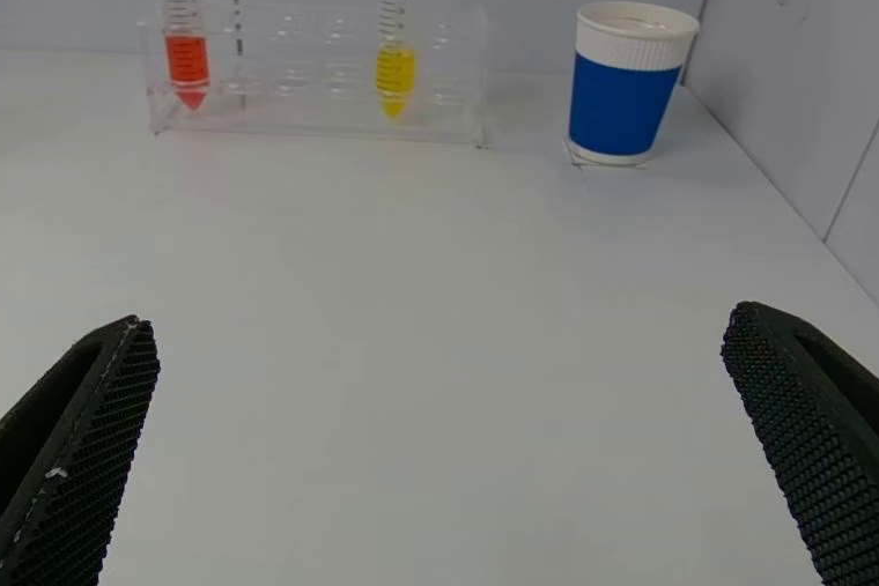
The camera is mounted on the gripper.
the cup at pixel column 636, row 35 longest dimension ... 106 mm
the cup at pixel column 636, row 35 width, estimated ... 63 mm
the cup at pixel column 636, row 35 observed depth ... 455 mm
